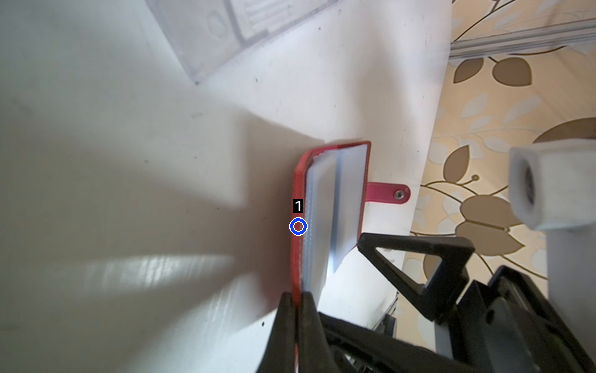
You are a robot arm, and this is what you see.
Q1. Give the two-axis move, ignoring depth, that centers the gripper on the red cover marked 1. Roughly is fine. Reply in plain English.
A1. Shift it 0 cm right and 3 cm up.

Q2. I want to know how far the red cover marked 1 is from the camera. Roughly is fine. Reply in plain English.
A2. Around 10 cm.

